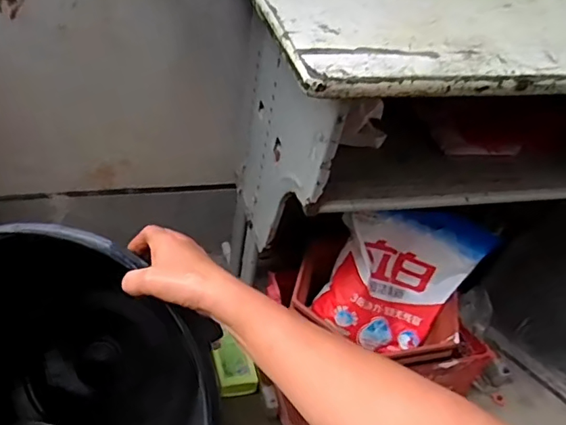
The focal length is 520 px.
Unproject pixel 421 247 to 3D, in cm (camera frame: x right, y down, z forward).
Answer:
(23.2, 6.2, 93.2)

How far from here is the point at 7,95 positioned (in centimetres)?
83.1

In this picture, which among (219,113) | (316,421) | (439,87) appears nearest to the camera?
(316,421)

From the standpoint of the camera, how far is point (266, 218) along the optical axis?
33.13 inches

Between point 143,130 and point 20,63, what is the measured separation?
0.241 m

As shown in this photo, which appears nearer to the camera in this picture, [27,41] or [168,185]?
[27,41]

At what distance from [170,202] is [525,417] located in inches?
32.46

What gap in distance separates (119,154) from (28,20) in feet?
0.936

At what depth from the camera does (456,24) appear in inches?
25.13

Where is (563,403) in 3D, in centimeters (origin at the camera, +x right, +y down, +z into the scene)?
(55.0, 38.2, 109.3)

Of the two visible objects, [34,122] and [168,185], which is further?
[168,185]

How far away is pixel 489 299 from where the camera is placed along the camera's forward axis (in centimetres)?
109.6

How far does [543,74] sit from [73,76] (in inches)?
26.65

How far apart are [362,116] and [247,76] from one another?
8.81 inches

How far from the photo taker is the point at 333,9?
62.4cm

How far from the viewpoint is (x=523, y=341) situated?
114.7 cm

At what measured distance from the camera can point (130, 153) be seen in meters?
0.994

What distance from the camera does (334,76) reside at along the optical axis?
0.505m

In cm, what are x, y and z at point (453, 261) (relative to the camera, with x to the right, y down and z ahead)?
(28.2, 8.6, 92.5)

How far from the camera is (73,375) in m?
0.823

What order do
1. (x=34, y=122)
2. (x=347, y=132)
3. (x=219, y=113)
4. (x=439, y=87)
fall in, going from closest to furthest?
(x=439, y=87)
(x=347, y=132)
(x=34, y=122)
(x=219, y=113)

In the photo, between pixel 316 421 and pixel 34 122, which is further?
pixel 34 122

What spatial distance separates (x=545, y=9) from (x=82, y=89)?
2.253 ft
